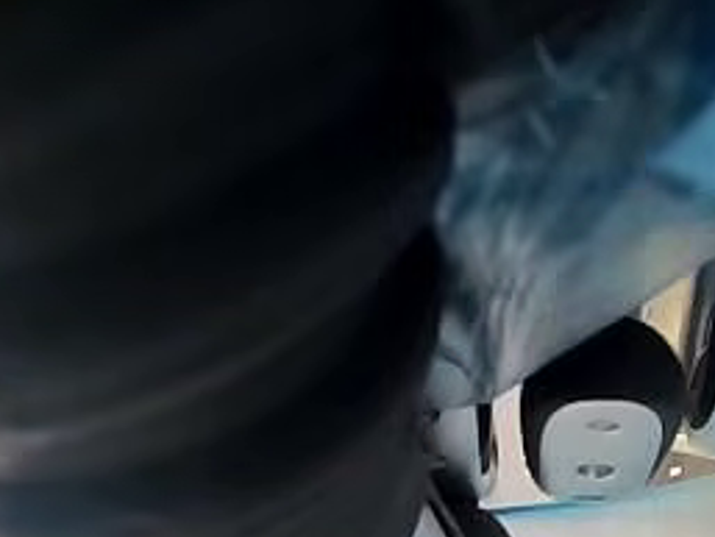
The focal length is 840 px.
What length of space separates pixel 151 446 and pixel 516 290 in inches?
1.68

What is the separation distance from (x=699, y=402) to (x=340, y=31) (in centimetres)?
8.1

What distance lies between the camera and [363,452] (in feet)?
0.227

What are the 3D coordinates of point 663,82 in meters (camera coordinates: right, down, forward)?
(0.026, -0.016, 0.074)

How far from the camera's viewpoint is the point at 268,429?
6.4 cm

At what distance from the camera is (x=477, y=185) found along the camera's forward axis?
79 millimetres

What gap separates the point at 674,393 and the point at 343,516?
54 mm

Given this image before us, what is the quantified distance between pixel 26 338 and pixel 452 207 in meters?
0.038

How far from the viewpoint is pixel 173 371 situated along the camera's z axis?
0.058 meters

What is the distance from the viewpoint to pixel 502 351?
95 millimetres

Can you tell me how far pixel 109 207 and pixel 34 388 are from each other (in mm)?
14

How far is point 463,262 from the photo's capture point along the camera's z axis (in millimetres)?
84

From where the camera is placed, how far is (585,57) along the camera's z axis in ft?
0.231

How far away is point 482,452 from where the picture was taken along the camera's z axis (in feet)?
0.350

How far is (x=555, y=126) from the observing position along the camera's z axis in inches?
3.00

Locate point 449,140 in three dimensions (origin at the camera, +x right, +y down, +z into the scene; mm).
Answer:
(7, -9, 64)

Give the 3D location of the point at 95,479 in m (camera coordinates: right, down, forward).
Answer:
(-0.019, 0.016, 0.064)
